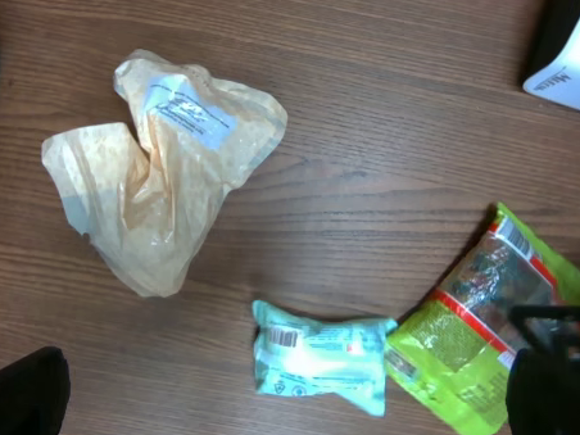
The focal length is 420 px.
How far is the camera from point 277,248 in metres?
0.374

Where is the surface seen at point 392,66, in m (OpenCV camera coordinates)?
(0.091, -0.135, 0.374)

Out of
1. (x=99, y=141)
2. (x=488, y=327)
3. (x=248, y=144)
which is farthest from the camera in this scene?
(x=488, y=327)

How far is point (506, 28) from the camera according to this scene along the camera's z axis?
381 millimetres

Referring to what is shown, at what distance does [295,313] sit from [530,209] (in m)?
0.239

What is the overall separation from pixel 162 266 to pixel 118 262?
0.110ft

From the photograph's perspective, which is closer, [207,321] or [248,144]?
[248,144]

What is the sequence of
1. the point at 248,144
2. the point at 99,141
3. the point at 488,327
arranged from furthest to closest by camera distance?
the point at 488,327, the point at 248,144, the point at 99,141

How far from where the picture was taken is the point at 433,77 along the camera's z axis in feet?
1.238

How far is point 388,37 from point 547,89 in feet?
0.481

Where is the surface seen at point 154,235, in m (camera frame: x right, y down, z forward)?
(-0.103, 0.014, 0.315)

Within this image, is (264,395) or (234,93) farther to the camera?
(264,395)

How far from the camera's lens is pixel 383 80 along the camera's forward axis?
0.374m

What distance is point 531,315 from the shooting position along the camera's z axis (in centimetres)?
31.9

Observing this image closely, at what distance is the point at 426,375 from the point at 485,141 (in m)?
0.218

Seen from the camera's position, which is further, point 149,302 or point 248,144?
point 149,302

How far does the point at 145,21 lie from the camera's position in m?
0.356

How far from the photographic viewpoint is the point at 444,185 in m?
0.383

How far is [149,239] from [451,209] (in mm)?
265

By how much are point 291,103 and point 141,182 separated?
0.484ft

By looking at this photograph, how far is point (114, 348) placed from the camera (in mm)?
368

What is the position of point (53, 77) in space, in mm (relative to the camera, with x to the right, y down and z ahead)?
(-202, -119, 352)

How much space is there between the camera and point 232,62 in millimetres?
363
